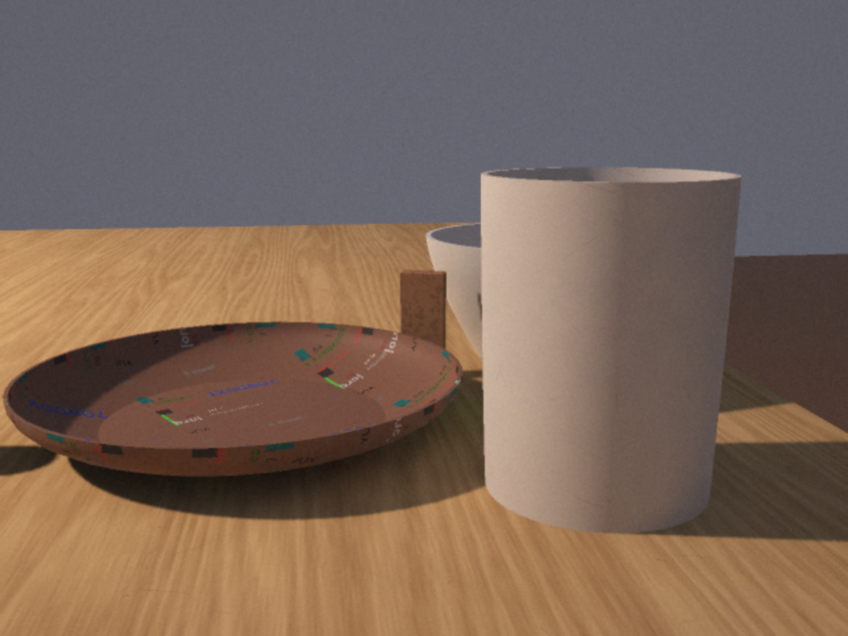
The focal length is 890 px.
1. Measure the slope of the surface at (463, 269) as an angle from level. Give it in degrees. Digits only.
73
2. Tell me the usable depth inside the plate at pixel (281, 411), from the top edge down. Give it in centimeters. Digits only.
2.6
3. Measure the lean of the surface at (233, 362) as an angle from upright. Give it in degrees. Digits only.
66
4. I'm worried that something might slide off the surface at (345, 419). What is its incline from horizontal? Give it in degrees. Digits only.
0
